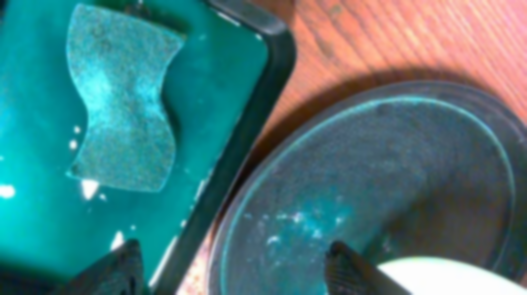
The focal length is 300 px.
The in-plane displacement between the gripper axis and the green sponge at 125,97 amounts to 69 millimeters to the left and 17 millimeters up.
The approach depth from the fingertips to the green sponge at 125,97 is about 120 millimeters.
